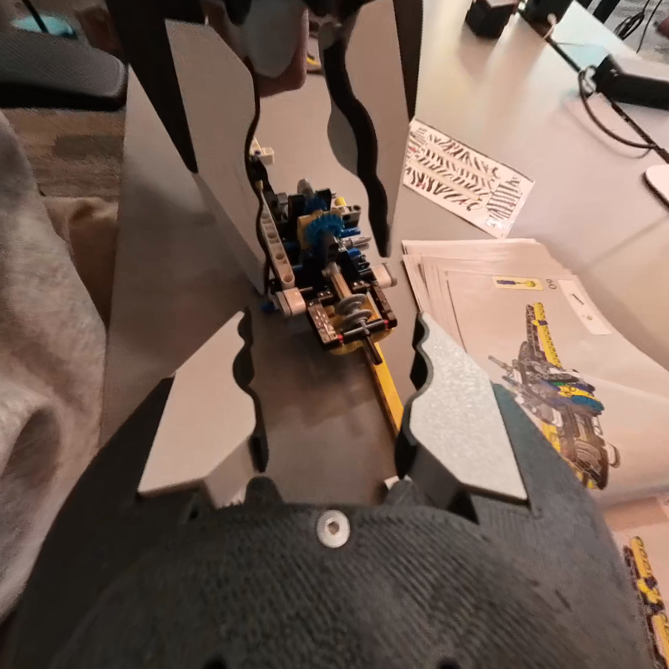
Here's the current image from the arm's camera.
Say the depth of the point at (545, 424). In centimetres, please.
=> 15.3 centimetres
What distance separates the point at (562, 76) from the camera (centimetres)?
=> 39.7 centimetres
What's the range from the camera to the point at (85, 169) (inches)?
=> 44.4 inches
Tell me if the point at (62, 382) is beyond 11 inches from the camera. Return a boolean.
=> false
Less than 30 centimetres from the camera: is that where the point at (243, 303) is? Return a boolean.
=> true
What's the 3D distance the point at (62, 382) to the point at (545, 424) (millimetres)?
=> 260 millimetres
